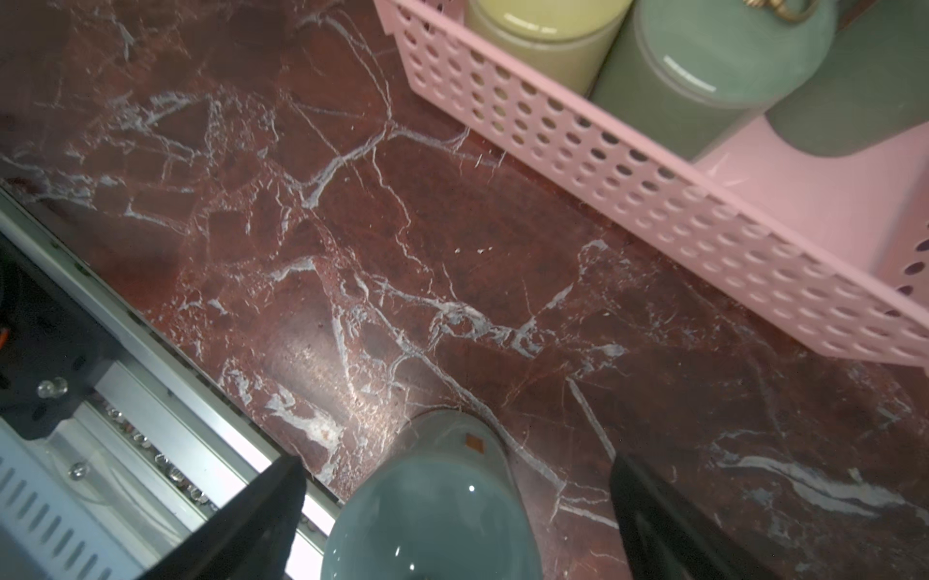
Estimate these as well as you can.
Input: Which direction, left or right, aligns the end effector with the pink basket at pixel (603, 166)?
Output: right
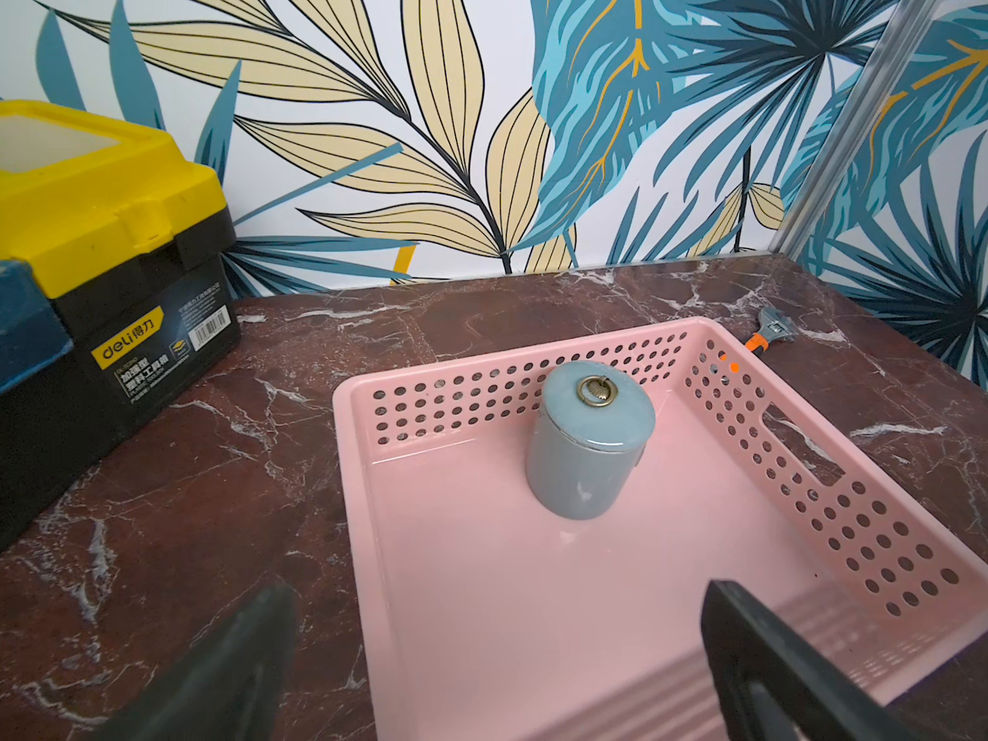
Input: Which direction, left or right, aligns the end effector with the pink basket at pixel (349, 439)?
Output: left
